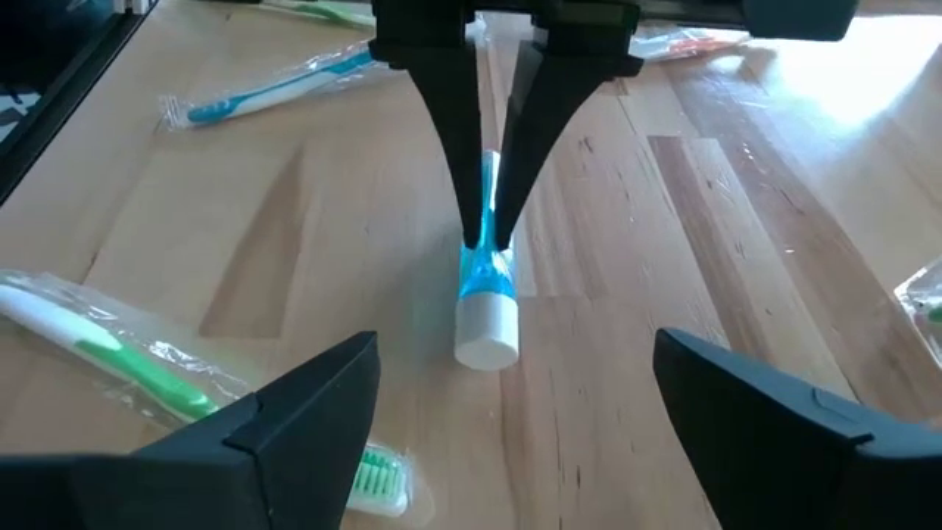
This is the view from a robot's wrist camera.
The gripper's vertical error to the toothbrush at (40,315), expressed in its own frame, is 22 millimeters down.
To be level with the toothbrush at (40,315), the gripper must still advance 57 millimeters.
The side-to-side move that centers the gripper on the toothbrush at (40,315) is 171 millimeters left.
